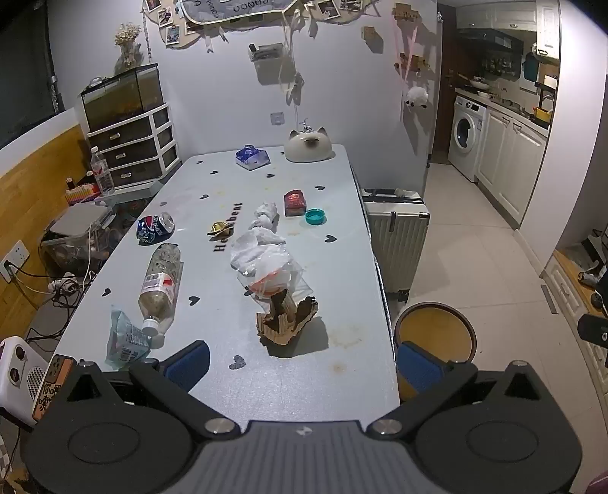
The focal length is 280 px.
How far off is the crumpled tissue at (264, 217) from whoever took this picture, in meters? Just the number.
0.651
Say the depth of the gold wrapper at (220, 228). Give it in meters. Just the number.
0.673
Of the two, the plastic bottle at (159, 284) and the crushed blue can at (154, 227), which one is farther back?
crushed blue can
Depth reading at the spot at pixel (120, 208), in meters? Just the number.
0.991
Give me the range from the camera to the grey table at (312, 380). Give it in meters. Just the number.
0.408
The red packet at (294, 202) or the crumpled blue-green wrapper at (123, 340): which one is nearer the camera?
crumpled blue-green wrapper
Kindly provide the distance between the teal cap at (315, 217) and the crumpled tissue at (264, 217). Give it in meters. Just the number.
0.130
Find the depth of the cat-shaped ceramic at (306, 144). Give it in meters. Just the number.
0.933
